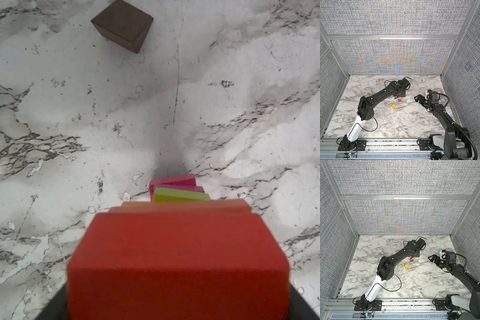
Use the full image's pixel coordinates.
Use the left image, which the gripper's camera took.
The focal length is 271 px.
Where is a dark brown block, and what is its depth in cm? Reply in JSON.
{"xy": [121, 24], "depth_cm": 17.5}
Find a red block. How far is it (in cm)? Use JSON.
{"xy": [178, 249], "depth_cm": 7.7}
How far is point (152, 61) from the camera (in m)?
0.197
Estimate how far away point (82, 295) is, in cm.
7.1
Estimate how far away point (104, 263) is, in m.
0.072
